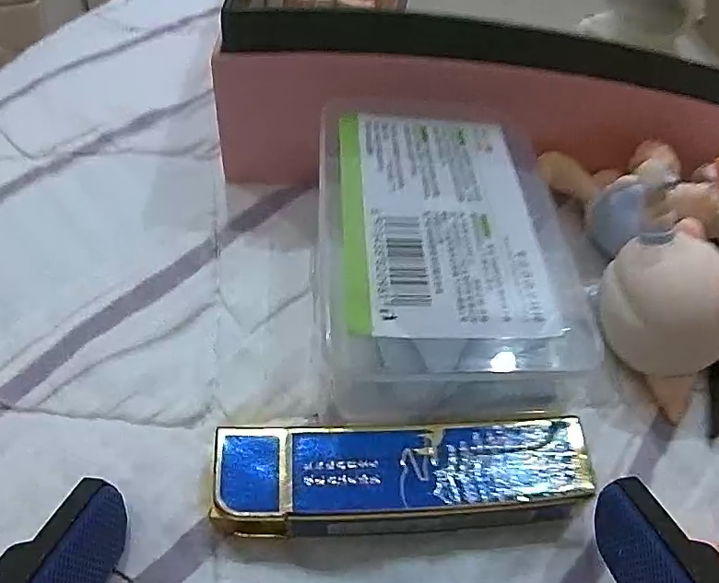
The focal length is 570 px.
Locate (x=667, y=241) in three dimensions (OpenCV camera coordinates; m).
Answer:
(0.078, -0.013, 0.129)

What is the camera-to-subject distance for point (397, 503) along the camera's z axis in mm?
105

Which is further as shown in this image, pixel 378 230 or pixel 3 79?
pixel 3 79

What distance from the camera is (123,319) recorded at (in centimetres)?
13.8

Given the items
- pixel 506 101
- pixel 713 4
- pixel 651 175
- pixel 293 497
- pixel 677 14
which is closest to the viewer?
pixel 293 497

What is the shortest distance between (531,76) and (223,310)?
107 mm

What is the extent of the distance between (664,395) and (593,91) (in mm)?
90

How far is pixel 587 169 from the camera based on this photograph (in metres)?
0.176

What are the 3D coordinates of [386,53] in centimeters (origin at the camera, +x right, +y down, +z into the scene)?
(0.7, -6.5, 14.5)

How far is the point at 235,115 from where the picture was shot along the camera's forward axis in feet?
0.515

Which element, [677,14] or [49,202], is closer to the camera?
[49,202]

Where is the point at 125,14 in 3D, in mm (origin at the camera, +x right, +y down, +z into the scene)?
(-118, -143, 248)

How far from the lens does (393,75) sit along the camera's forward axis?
0.150 m

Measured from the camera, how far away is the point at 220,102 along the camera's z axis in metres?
0.153

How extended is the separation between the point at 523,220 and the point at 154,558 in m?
0.111

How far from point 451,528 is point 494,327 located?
0.043 meters

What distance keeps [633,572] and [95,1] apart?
1.225 metres

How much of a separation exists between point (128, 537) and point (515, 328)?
91mm

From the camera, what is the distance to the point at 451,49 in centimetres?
14.5

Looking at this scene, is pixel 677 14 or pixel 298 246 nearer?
pixel 298 246

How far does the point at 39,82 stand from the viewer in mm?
206

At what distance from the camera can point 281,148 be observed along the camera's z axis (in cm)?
16.7

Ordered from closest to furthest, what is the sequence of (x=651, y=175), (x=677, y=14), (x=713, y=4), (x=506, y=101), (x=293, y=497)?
1. (x=293, y=497)
2. (x=651, y=175)
3. (x=506, y=101)
4. (x=677, y=14)
5. (x=713, y=4)
